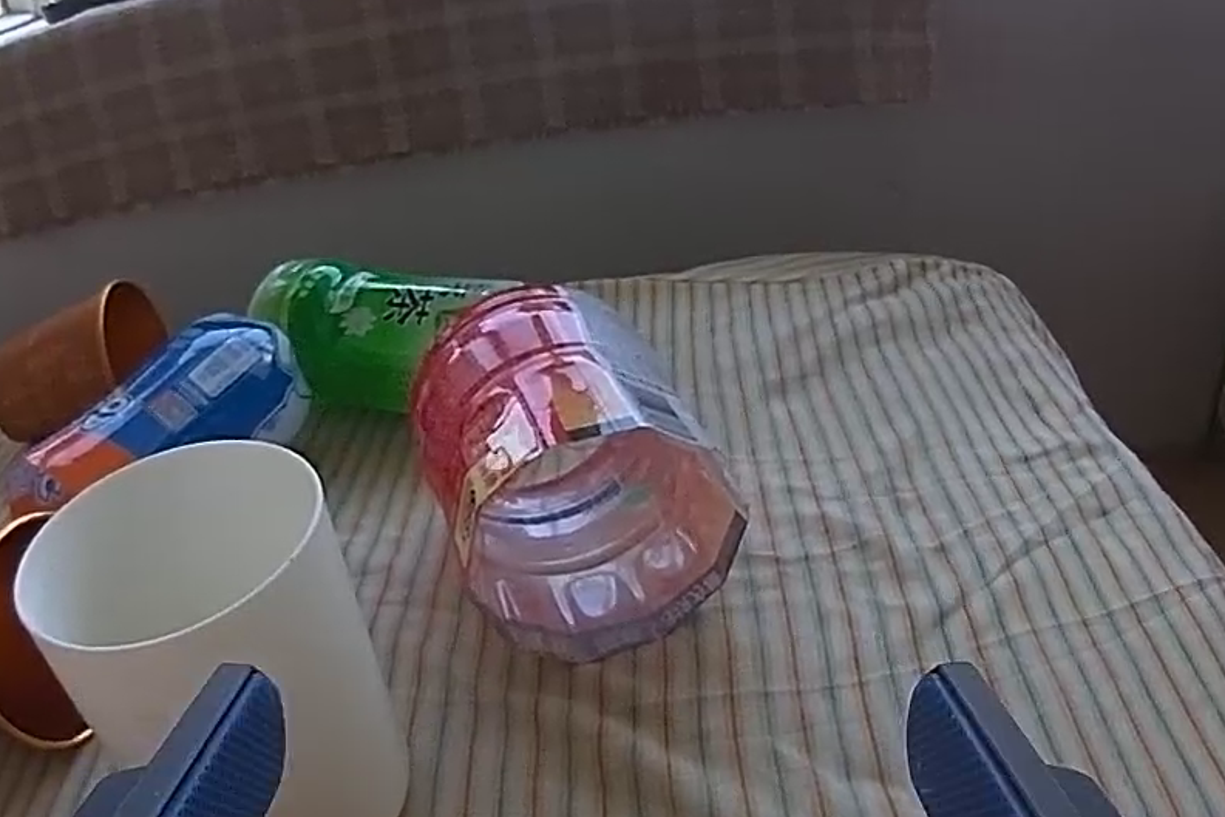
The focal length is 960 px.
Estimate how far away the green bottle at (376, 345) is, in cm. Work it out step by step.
True size ≈ 5.6 cm
Endpoints: (370, 409), (385, 272)
Apparent size = sqrt((385 - 370)^2 + (409 - 272)^2) = 138 px
Depth = focal length * true size / apparent size = 960 * 5.6 / 138 = 39.0 cm
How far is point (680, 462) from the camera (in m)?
0.25
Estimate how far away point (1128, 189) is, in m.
0.59
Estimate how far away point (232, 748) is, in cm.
9.5
